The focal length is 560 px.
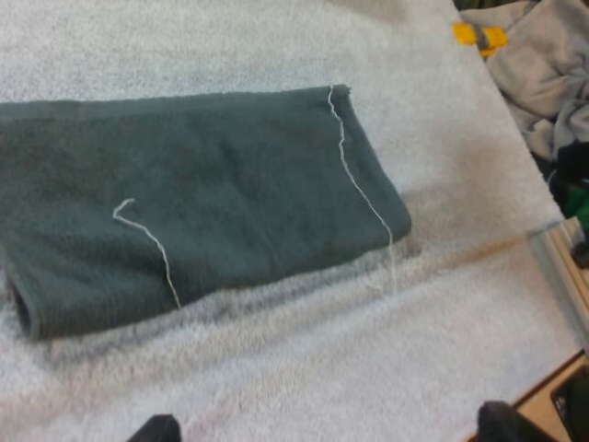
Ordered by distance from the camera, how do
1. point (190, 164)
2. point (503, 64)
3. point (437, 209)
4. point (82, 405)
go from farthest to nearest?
point (503, 64) → point (437, 209) → point (190, 164) → point (82, 405)

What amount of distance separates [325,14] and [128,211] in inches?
11.50

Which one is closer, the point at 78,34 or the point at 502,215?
the point at 78,34

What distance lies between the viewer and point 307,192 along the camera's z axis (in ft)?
1.404

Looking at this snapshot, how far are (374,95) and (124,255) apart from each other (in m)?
0.298

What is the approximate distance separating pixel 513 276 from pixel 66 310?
421 millimetres

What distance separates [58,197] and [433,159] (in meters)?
0.354

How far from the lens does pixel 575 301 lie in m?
0.595

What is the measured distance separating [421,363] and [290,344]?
0.400ft

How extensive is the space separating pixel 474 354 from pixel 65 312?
0.329 meters

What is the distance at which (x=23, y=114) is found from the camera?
33.5 cm

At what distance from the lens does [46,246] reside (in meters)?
0.313

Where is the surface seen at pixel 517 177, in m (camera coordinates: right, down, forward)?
(0.237, -0.061, 0.633)

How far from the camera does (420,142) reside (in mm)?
547

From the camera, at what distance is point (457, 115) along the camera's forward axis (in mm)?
607

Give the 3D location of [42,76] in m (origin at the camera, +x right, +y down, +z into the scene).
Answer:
(-0.165, -0.097, 0.354)

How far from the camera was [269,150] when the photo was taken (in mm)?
423

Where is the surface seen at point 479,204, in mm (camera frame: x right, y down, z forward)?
(174, -27, 569)

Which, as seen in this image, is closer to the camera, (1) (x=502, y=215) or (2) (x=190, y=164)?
(2) (x=190, y=164)

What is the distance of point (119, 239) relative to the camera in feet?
1.098

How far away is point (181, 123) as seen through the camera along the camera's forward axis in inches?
15.40

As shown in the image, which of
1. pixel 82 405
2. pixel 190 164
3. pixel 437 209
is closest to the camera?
pixel 82 405

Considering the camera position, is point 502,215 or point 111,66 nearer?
point 111,66
